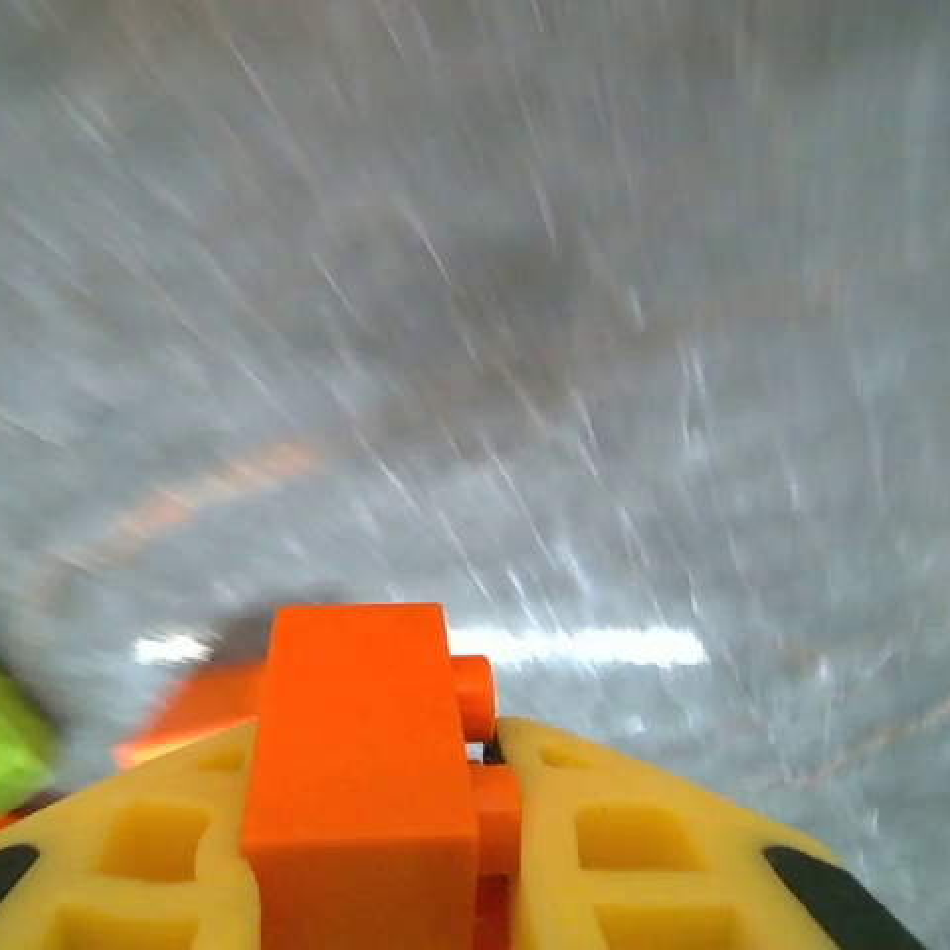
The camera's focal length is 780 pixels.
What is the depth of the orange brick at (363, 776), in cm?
6.7
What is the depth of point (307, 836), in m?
0.062
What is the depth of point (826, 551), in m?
0.164
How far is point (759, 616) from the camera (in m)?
0.169
